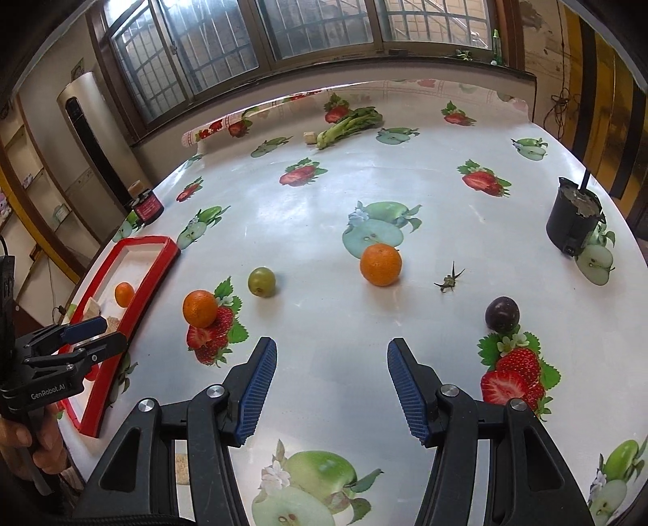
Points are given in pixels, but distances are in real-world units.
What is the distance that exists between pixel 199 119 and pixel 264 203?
1509 mm

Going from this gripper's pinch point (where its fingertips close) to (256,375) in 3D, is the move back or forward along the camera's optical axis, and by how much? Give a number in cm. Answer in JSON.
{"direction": "back", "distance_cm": 4.1}

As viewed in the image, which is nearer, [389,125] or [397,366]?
[397,366]

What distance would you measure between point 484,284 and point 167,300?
336 millimetres

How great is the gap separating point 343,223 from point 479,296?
156 mm

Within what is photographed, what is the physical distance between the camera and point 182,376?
0.190m

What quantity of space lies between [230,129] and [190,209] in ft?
1.016

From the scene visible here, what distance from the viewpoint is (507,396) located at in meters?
0.127

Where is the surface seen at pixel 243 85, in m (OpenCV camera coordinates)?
(-0.482, -1.070, 1.013)

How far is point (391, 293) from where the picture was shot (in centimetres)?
20.0

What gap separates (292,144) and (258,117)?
0.177 meters

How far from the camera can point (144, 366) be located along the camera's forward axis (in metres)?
0.203

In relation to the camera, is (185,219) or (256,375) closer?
(256,375)

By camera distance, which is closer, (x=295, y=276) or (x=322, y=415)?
(x=322, y=415)

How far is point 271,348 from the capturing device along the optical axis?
0.110 metres

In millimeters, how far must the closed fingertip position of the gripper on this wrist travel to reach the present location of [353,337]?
58

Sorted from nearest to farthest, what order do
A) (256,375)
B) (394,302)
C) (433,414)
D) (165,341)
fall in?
(433,414) < (256,375) < (394,302) < (165,341)

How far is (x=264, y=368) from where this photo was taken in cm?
9.8

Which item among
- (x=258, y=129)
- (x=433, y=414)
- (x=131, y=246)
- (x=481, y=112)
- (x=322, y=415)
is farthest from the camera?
(x=258, y=129)

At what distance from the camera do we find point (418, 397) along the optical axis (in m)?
0.075

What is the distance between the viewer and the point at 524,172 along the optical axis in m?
0.264

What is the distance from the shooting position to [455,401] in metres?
0.068

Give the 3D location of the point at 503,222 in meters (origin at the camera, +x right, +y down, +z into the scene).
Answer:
(0.187, -0.061, 0.218)

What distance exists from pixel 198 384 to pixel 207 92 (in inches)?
70.09

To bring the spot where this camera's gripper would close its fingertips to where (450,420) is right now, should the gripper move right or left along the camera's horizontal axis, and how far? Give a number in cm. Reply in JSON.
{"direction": "right", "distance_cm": 3.6}

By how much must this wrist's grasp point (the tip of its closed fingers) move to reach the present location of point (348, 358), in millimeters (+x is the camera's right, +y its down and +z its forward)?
(12, 22, 46)

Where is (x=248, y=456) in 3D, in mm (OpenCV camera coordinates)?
(-60, 130, 141)
